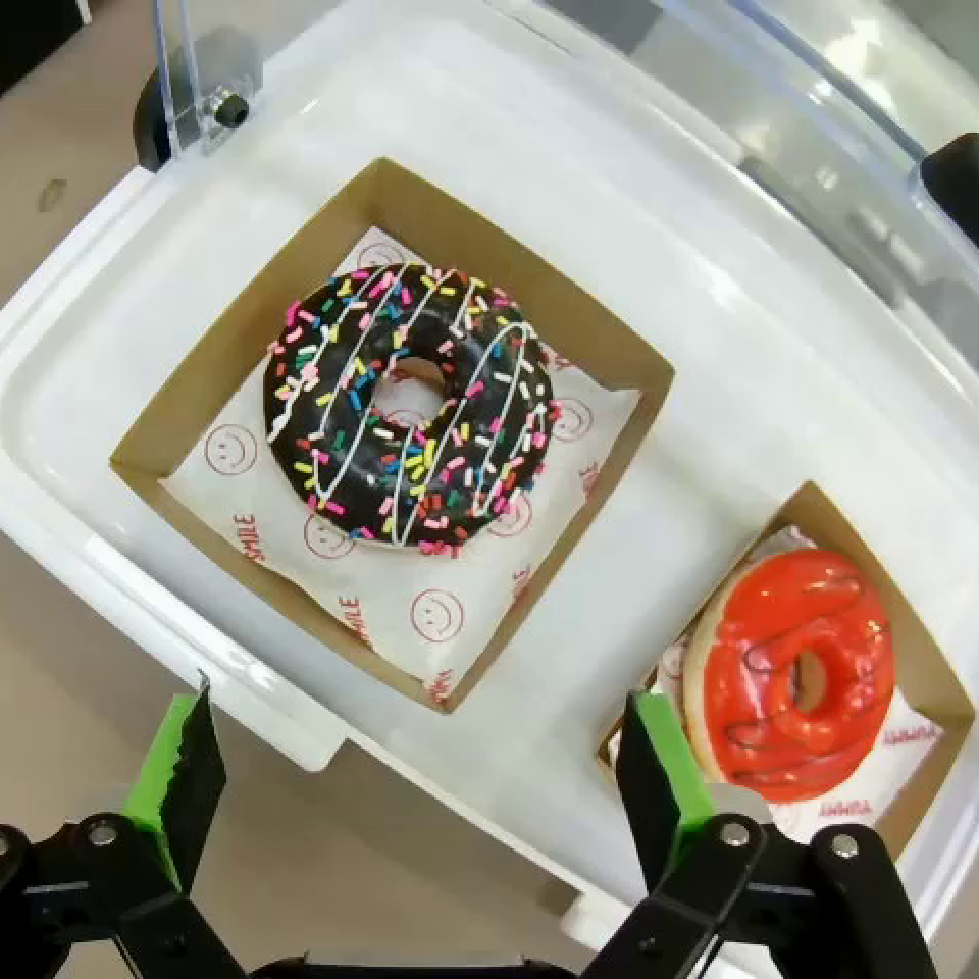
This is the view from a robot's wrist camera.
(1) How far is the sprinkled donut at 435,480 from where the picture was taken?
1: 0.461m
2: 2.115m
3: 0.988m
4: 0.216m
Solution: 4
(2) From the camera, how far is the red donut at 784,733?
1: 0.556m
2: 0.221m
3: 0.350m
Solution: 2
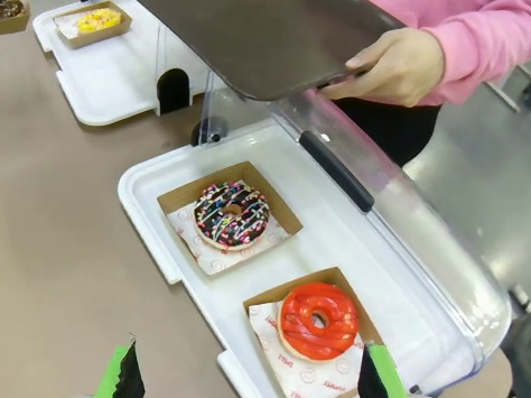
(3) How far is the cardboard box at 185,194 from where the picture was taken?
1: 0.520m
2: 1.039m
Solution: 1
(4) From the camera, how far is the red donut at 324,336?
1: 0.770m
2: 0.429m
Solution: 2
